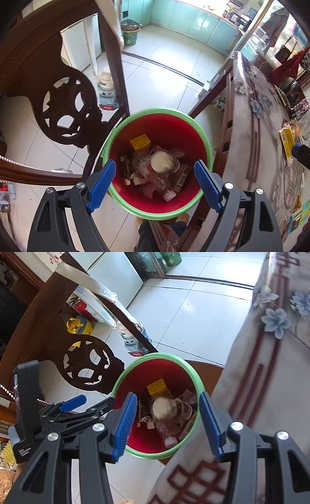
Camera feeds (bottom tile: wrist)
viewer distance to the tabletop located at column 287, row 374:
0.18 meters.
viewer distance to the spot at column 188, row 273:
1.36 meters.
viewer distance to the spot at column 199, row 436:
0.23 meters.
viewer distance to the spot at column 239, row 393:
0.21 meters.
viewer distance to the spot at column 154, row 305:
1.40 meters.
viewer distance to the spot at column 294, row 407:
0.17 meters.
